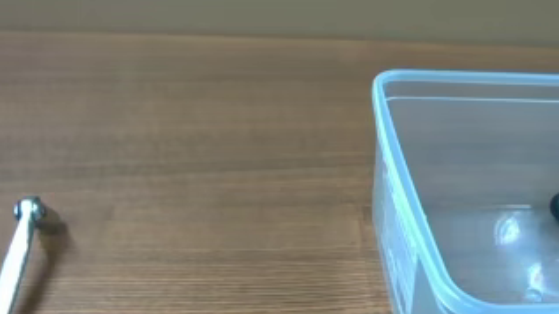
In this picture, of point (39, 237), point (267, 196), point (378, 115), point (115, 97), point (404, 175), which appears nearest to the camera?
point (404, 175)

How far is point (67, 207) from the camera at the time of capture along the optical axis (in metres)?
0.379

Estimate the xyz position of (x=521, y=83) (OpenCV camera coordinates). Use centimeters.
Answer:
(14.4, -4.4, 32.9)

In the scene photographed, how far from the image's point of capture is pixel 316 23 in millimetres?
605

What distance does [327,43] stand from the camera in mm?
602

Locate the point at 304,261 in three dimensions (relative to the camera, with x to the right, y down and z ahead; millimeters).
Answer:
(16, 62, 339)

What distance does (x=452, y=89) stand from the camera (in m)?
0.329

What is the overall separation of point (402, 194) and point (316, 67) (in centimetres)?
33.4

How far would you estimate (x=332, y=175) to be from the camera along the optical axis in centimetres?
41.0

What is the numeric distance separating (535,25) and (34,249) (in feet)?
1.749

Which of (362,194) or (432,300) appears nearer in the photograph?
(432,300)

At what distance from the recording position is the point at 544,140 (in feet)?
1.144

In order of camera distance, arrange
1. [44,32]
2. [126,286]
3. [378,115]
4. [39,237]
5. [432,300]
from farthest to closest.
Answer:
[44,32] → [39,237] → [126,286] → [378,115] → [432,300]

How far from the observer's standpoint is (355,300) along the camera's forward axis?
31.5 centimetres

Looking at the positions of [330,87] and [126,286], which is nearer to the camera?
[126,286]

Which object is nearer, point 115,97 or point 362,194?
point 362,194

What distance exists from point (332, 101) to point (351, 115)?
28 mm

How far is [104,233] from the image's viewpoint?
359 mm

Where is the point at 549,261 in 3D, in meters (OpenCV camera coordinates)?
(0.169, 0.065, 0.340)

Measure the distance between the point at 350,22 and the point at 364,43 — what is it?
27 millimetres

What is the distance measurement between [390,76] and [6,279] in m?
0.233

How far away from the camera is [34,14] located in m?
0.598

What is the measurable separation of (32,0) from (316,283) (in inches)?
17.10
